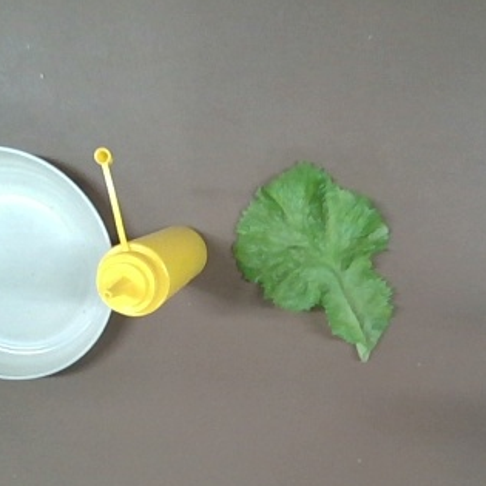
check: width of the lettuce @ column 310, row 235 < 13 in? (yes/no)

Yes.

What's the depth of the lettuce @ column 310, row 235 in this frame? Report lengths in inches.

Roughly 19.4 in.

